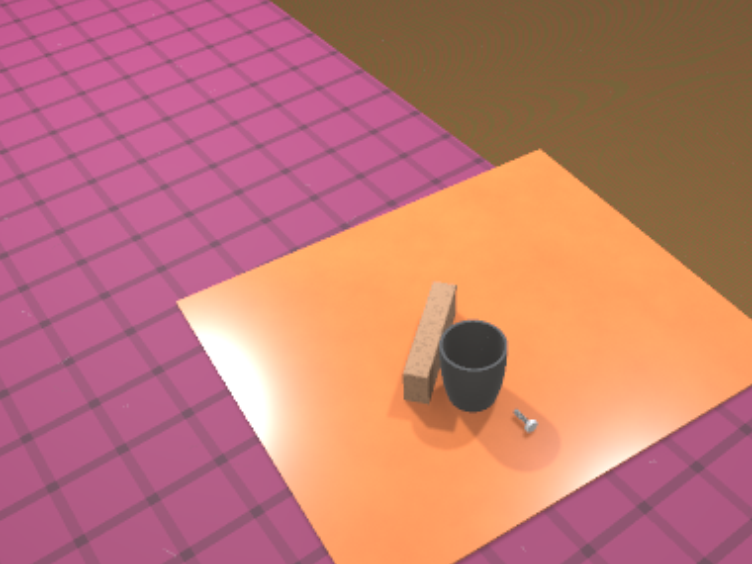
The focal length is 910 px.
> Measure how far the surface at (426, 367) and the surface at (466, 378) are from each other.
~37 mm
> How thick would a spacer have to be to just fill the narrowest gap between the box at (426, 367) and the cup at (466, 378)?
~5 mm
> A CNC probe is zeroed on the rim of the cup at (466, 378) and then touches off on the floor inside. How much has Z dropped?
~50 mm
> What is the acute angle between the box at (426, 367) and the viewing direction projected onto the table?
~19 degrees
